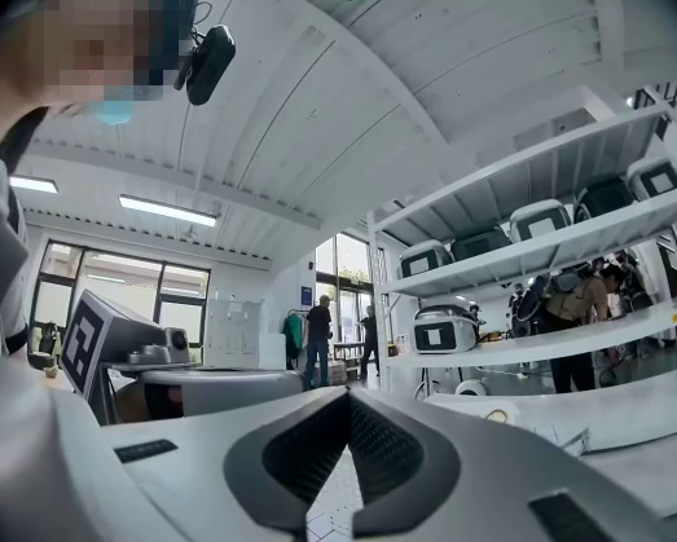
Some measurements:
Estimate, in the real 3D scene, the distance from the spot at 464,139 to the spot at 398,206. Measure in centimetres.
It comes to 315.5 centimetres.
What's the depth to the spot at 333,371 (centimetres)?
It's about 316.0 centimetres away.
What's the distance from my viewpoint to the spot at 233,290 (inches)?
Approximately 128.8 inches.
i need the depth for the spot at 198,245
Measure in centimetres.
The camera is 311.2 centimetres from the spot at 198,245.
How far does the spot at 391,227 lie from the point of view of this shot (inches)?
That's 49.4 inches.
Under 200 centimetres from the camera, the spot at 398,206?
No.
